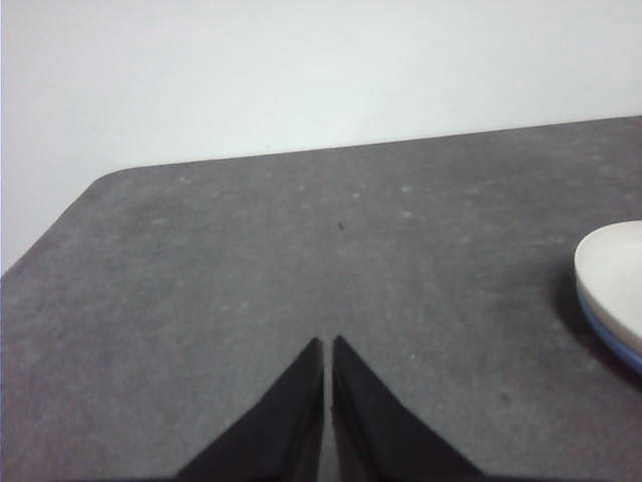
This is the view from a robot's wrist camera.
> Camera-to-white plate @ (614, 272) range? [cm]
Depth: 35.4 cm.
> Please report the distance between the lens and pixel (296, 35). [cm]
63.1 cm, roughly.
> Compared with the blue plate @ (617, 346), is pixel (417, 252) closer to the camera? Answer yes or no.
No
> So how far away from us is pixel (92, 430) in this picture? [cm]
About 28.4 cm.
